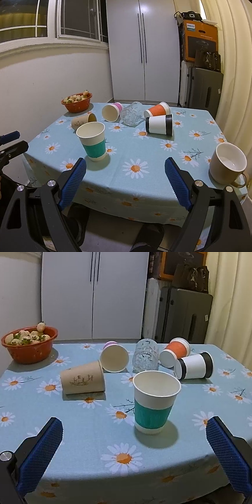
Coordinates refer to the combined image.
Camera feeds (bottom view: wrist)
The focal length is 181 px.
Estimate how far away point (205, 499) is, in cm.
48.6
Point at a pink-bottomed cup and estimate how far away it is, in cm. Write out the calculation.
Position in the image: (113, 357)
Endpoints: (109, 372), (120, 345)
Size in pixels = √((120 − 109)² + (372 − 345)²) = 29 px
True size ≈ 7.7 cm
Distance from the camera = focal length × true size / size in pixels = 181 × 7.7 / 29 = 48.1 cm
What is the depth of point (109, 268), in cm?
146.6
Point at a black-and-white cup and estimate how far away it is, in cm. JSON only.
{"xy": [194, 365], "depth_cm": 44.3}
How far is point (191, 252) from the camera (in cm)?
126.9
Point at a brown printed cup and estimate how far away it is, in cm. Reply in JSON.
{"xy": [82, 380], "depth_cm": 34.6}
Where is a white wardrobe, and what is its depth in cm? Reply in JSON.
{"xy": [96, 261], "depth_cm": 140.2}
